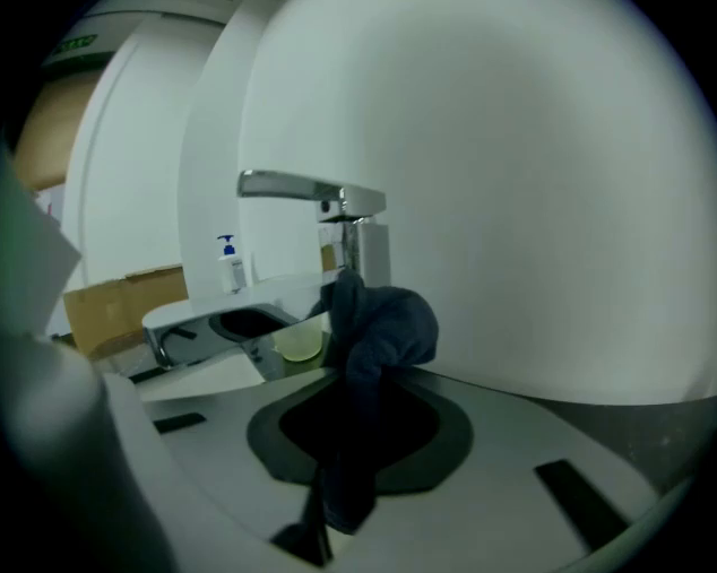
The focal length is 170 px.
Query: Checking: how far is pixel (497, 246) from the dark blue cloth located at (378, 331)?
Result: 11.9 cm
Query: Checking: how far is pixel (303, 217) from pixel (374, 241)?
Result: 20.2 cm
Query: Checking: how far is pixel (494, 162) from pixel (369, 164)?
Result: 12.9 cm
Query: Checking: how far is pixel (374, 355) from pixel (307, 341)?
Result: 12.6 cm
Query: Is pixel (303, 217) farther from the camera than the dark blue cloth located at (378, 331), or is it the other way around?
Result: pixel (303, 217)
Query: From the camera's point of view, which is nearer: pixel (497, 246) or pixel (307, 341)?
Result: pixel (497, 246)
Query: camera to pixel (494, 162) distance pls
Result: 9.6 cm
